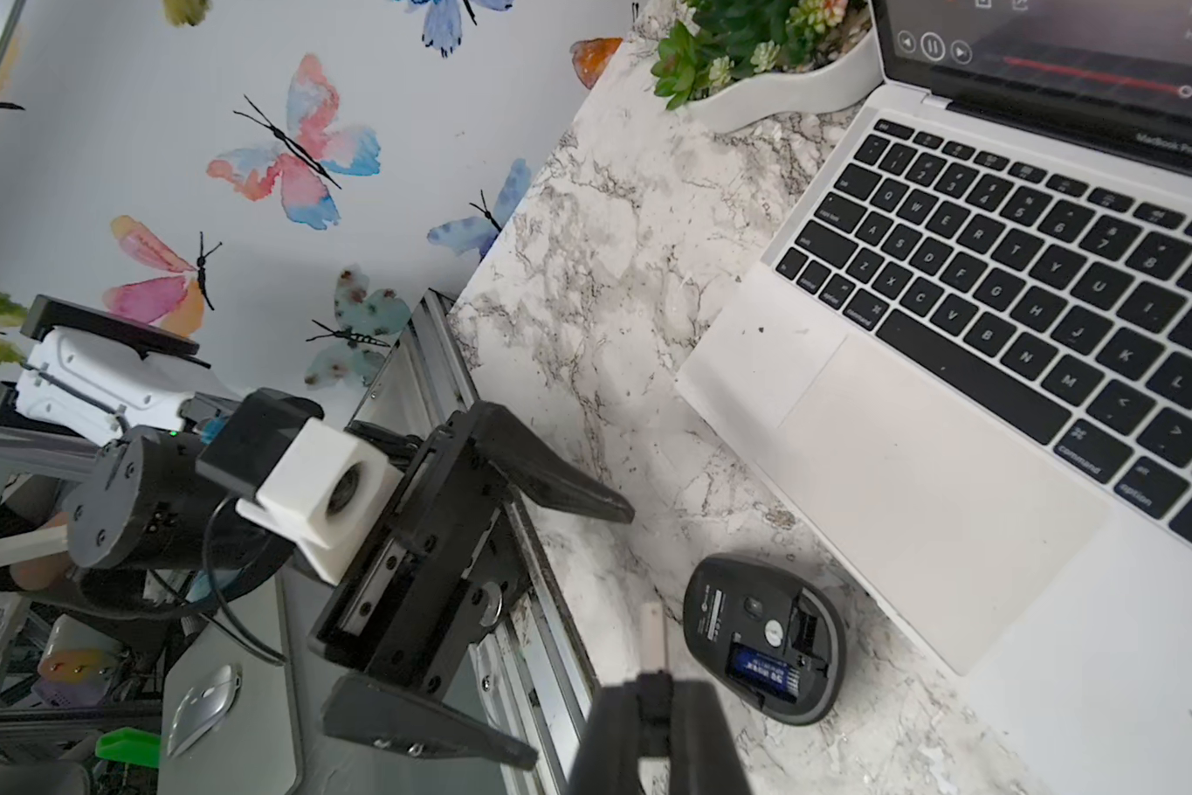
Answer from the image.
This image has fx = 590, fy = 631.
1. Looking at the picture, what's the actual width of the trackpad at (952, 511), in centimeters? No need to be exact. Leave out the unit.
9
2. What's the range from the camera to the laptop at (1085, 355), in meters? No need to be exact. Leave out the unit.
0.24
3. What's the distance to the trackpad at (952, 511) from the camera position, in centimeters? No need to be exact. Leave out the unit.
26
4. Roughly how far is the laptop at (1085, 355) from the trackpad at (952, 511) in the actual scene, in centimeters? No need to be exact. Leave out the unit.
8
